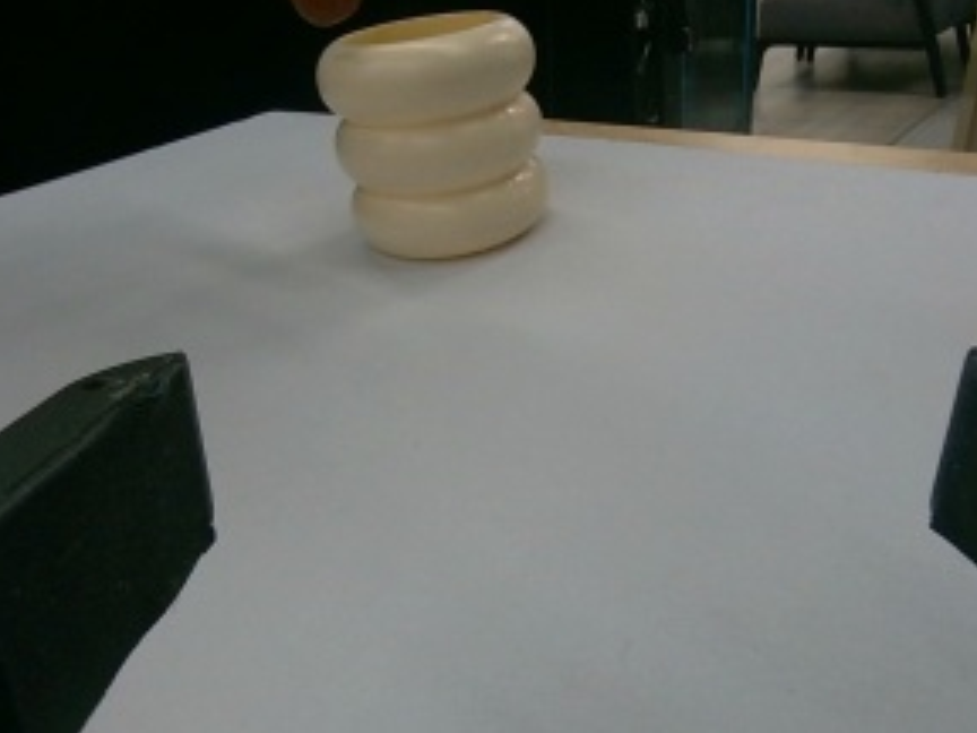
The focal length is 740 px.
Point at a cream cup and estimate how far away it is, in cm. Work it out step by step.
Location: (435, 134)
Endpoints: (337, 151), (542, 122)
Size in the image = sqrt((542 - 337)**2 + (151 - 122)**2) = 207 px
Actual size ~ 9.9 cm
Distance from the camera = focal length * actual size / size in the image = 740 * 9.9 / 207 = 35.4 cm
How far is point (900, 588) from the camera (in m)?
0.17
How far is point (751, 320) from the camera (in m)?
0.28
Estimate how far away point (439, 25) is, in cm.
38.0
